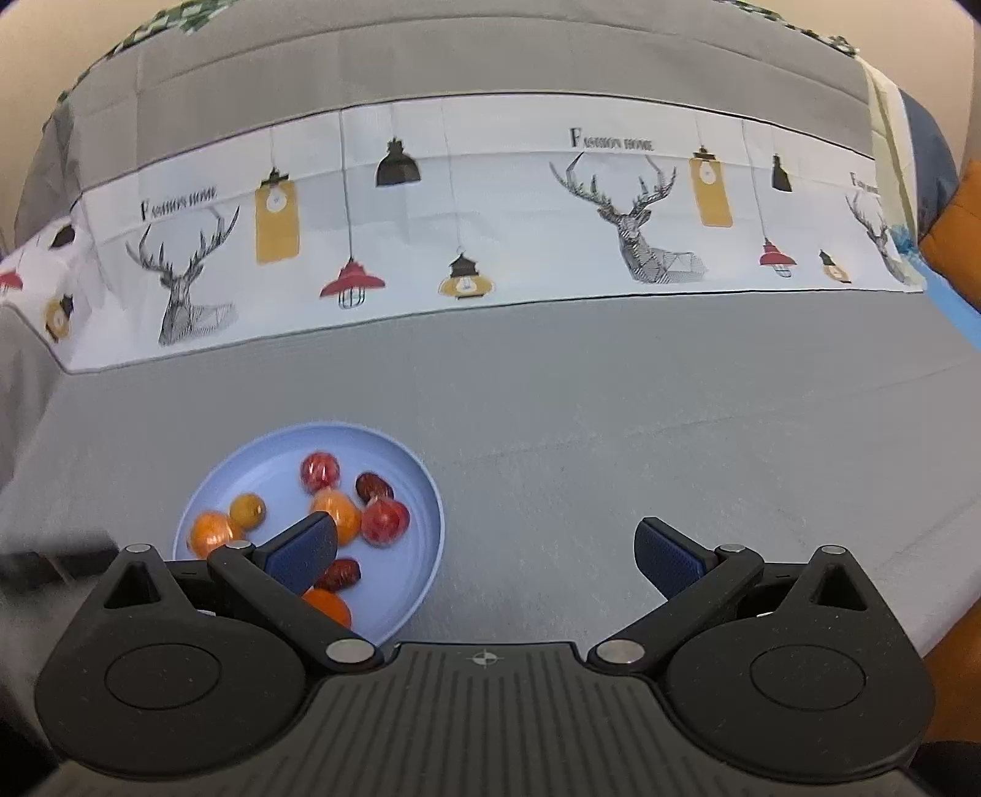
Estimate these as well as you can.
- Consider the yellow fruit at pixel column 246, row 510. Is the light blue plate at pixel column 396, row 577 to its right or its left in the image?
- Right.
- Is the gripper opening of 1 cm too narrow to fit around the small red fruit at pixel column 386, row 515? Return a boolean.
- True
- Along the camera's axes, how far is it from the light blue plate at pixel column 396, row 577 to the orange fruit at pixel column 352, row 518 in each of left/right, up/down and forward/back?
- Left by 3.0 cm, then up by 3.6 cm, then forward by 1.0 cm.
